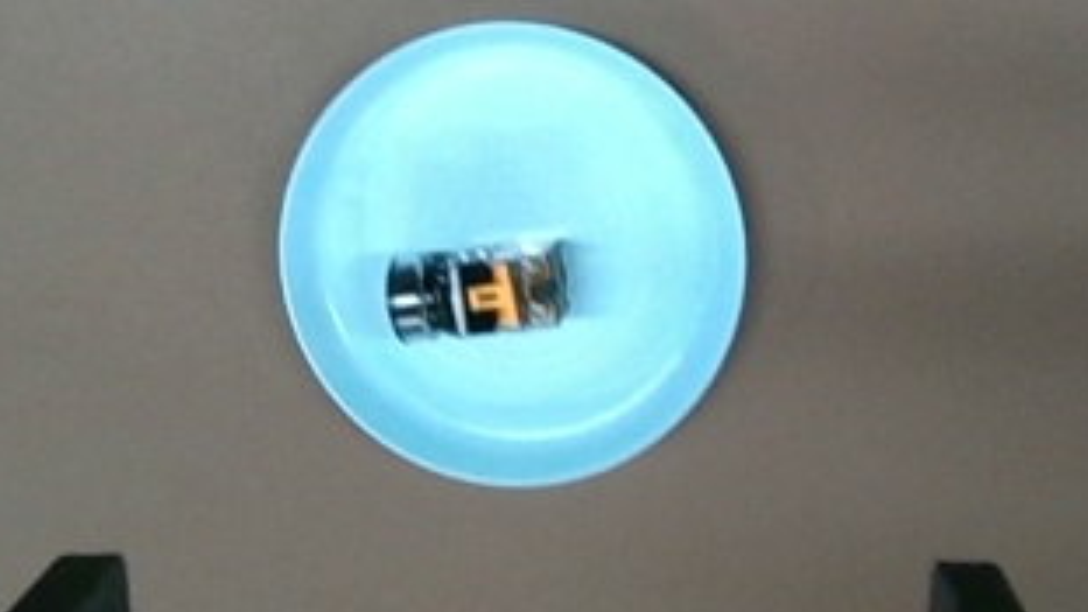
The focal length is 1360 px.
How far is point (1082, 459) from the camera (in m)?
0.541
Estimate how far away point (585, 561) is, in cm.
56.2
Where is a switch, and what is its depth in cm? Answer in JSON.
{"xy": [481, 295], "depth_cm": 51.8}
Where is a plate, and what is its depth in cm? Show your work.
Pixel: (641, 169)
Opposite edges: (346, 87), (680, 421)
Apparent span = √((680 - 346)² + (421 - 87)²) = 472 px
Physical span ≈ 18.6 cm
Distance = focal length × physical span / apparent span = 1360 × 18.6 / 472 = 53.6 cm
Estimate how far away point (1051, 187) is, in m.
0.532
